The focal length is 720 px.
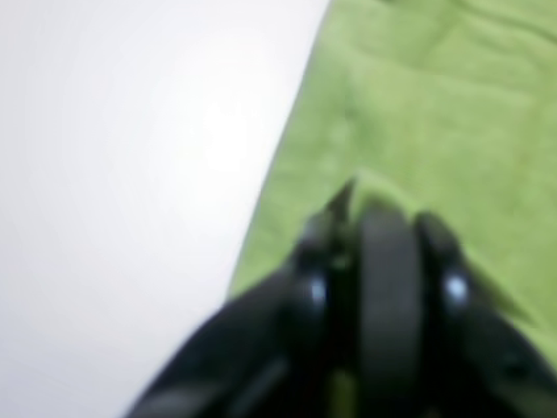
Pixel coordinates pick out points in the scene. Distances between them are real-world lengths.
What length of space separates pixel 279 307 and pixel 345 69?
0.499ft

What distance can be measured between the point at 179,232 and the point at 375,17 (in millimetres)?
99

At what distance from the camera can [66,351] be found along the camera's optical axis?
0.190 metres

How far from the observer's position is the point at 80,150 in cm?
21.2

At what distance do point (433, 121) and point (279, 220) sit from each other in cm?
6.2

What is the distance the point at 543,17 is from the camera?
25.7 centimetres

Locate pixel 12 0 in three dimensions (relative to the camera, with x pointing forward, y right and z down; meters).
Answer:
(0.227, -0.075, -0.059)

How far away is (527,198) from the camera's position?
0.228 metres

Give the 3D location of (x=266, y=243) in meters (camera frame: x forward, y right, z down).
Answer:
(0.210, -0.003, 0.010)

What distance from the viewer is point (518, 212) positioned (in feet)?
0.741

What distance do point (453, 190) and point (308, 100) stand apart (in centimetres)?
5.3

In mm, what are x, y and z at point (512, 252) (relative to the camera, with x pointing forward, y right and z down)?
(221, 75, 14)

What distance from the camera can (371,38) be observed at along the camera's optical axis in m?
0.241

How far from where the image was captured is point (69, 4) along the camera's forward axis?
0.229 meters

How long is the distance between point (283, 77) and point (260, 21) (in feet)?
0.066

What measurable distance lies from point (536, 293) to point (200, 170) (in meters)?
0.110

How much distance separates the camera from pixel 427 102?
235mm

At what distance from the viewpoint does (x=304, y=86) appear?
0.757ft
